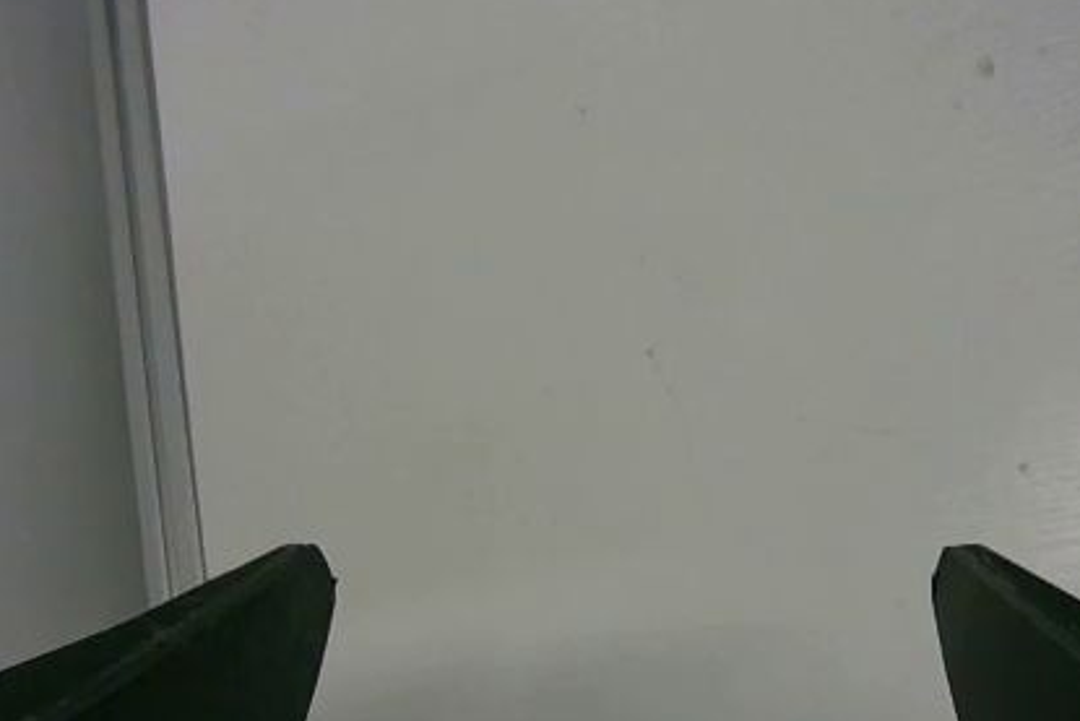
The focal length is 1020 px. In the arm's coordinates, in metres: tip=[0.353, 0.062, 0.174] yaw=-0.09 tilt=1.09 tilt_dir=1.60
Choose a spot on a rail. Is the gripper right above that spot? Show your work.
Rail: pixel (149, 339)
Where the gripper would land: (779, 613)
Error right in the picture ≈ -0.255 m
Error up in the picture ≈ 0.114 m
Picture right, in the arm's axes = (cos(yaw), sin(yaw)) = (cos(-0.09), sin(-0.09)) = (0.996, -0.090)
Picture up, in the arm's axes = (-sin(yaw), cos(yaw)) = (0.090, 0.996)
Move = error right × picture right + error up × picture up = -0.255 × (0.996, -0.090) + 0.114 × (0.090, 0.996) = (-0.244, 0.136) m
Target = tip + move = (0.353, 0.062) + (-0.244, 0.136) = (0.109, 0.198) m
Distance to move = √((-0.244)² + 0.136²) = 0.279 m
Lined up (within 0.02 m)? 0.279 ≥ 0.02, so no
